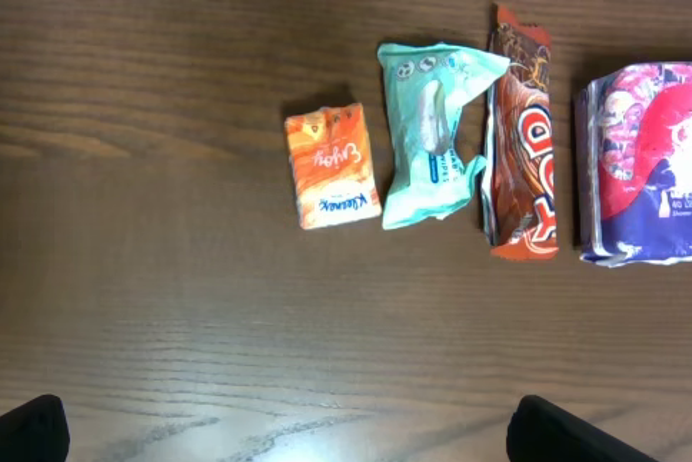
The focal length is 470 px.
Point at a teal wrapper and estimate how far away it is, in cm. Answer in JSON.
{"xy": [433, 132], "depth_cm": 28.7}
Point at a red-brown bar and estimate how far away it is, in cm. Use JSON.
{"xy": [522, 136], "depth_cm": 29.6}
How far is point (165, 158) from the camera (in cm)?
32.0
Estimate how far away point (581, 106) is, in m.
0.317
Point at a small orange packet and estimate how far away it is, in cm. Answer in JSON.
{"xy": [333, 166], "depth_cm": 29.1}
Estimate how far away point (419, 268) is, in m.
0.331
